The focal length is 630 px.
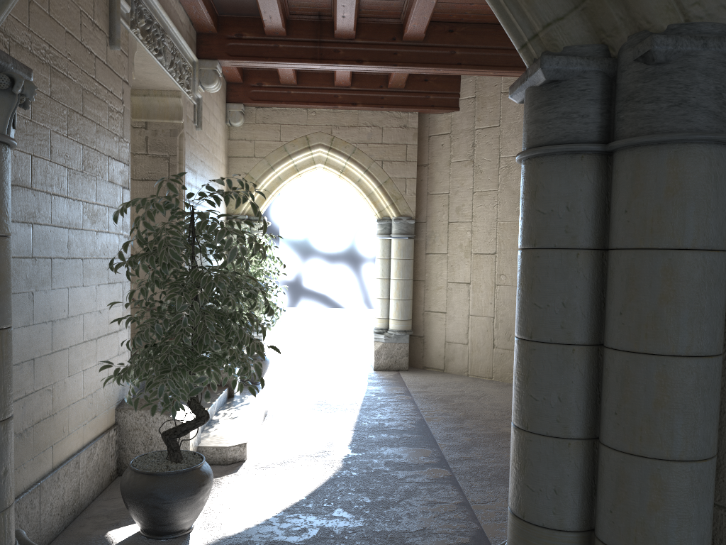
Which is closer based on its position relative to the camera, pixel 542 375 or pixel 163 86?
pixel 542 375

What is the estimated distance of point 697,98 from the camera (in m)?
1.33

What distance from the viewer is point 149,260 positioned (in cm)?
254

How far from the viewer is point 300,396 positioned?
5766 mm

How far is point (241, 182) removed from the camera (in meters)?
2.84

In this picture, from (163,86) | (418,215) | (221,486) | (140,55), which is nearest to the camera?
(221,486)

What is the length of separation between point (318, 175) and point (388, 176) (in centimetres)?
206

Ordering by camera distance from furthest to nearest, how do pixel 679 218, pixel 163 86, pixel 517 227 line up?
pixel 517 227 → pixel 163 86 → pixel 679 218

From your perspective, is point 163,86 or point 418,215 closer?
point 163,86

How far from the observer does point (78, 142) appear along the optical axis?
296 cm

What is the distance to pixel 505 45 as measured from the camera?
5467mm

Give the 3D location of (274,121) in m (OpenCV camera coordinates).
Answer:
(-0.99, -2.01, 7.01)

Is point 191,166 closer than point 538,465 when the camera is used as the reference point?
No

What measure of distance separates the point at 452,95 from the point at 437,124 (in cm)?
37

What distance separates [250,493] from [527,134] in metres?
2.48

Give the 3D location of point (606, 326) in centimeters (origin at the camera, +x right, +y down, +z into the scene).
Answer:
(58, 6, 149)

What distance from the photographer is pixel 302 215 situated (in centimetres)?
894

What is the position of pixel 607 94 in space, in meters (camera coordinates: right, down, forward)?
(0.58, -0.49, 1.49)

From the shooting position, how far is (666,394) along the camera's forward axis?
138 cm

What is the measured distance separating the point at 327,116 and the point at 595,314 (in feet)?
19.6

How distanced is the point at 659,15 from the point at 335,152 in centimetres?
589

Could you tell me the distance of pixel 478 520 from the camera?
3063mm

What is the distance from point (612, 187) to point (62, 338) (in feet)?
7.87
